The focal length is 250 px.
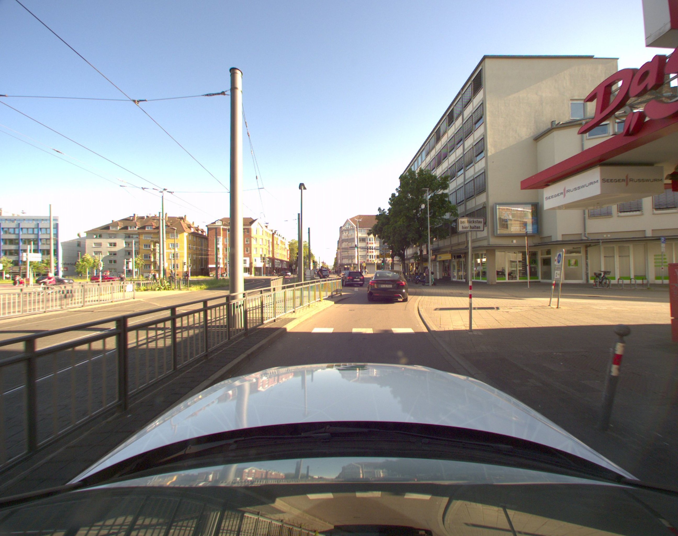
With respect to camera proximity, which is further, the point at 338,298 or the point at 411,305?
the point at 338,298

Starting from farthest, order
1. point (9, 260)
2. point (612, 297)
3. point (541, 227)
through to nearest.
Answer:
1. point (9, 260)
2. point (541, 227)
3. point (612, 297)

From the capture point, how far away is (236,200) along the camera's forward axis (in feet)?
21.0

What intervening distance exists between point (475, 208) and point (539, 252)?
6.55m

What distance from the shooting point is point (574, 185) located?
5.09 meters

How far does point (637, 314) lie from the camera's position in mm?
7535

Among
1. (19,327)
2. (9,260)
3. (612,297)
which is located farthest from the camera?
(9,260)

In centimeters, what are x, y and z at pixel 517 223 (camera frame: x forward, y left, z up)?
(2157, -1478, 364)

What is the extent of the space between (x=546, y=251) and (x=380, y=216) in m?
18.6

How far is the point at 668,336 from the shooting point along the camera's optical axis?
15.9 feet

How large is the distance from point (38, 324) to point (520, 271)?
93.3 feet

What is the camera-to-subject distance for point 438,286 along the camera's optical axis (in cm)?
2150

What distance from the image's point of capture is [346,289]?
19054 mm

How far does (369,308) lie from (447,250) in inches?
952

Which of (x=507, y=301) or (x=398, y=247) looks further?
(x=398, y=247)

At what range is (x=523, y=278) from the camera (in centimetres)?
2208

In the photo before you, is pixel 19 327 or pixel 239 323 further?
pixel 19 327

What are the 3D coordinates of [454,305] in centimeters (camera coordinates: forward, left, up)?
(1029, -448, -154)

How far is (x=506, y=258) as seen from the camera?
21983mm

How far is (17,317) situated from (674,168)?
57.8ft

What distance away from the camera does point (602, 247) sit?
19.4 m

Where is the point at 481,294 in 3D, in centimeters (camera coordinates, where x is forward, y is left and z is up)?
(1459, -792, -159)

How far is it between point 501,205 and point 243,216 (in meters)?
22.3
